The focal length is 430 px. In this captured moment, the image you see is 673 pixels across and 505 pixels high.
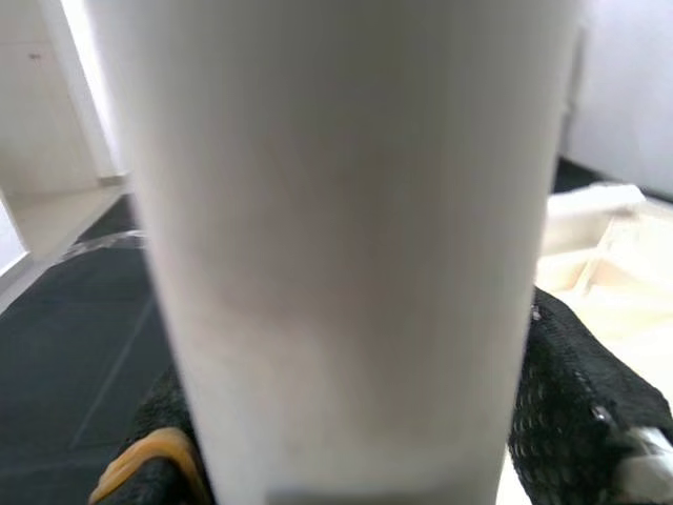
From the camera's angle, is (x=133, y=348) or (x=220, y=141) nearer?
(x=220, y=141)

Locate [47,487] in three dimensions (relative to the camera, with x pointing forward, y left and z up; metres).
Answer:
(0.249, 0.168, -0.143)

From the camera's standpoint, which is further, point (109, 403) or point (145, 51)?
point (109, 403)

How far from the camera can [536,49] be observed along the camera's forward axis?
44mm

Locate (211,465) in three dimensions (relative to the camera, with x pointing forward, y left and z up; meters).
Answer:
(0.061, 0.018, -0.032)

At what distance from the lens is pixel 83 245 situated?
1.748 ft

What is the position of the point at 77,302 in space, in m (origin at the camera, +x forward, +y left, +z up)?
(0.419, 0.255, -0.057)

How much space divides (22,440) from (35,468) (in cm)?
3.0

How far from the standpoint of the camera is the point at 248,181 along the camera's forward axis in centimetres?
4.7

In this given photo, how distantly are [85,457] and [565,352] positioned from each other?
0.992ft

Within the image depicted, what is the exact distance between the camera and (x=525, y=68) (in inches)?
1.75

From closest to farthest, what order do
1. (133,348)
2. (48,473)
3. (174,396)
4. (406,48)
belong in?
(406,48) → (174,396) → (48,473) → (133,348)

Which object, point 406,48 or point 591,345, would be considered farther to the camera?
point 591,345

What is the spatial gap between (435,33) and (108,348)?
0.390 meters

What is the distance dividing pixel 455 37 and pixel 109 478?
0.222ft

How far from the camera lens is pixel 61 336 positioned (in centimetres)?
37.4

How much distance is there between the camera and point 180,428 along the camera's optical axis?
0.061 meters

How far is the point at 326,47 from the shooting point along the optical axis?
42 mm

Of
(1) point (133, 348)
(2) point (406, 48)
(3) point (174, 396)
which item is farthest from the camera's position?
(1) point (133, 348)

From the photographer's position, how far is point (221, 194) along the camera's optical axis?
0.159 feet

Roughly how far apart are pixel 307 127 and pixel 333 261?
0.60 inches

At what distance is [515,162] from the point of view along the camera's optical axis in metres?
0.048
